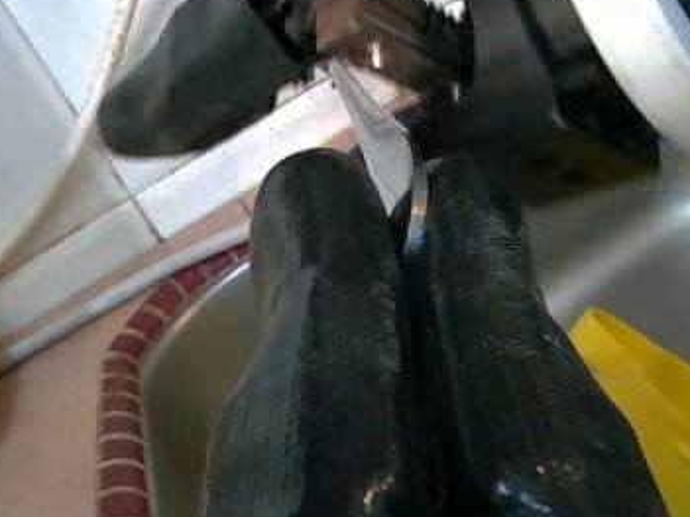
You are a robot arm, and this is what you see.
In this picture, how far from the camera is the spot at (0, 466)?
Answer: 35.0 cm
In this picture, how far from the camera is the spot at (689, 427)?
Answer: 26.7 cm
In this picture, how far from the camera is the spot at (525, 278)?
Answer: 7.7 cm
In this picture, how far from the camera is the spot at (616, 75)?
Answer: 10.2 cm
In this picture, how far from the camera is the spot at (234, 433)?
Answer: 6.1 cm
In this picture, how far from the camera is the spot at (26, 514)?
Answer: 30.7 cm
